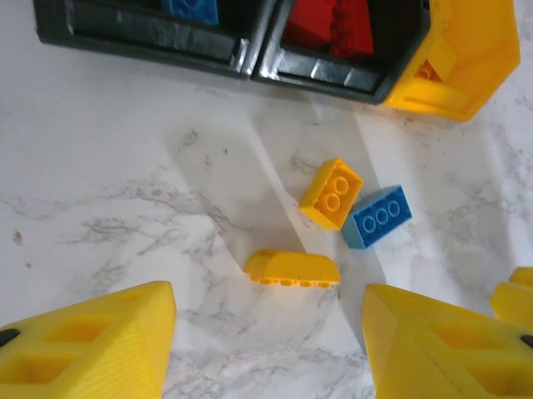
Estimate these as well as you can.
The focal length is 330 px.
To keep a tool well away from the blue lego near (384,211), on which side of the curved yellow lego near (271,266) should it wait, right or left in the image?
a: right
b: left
b
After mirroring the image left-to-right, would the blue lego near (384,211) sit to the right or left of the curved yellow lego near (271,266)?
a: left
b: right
a
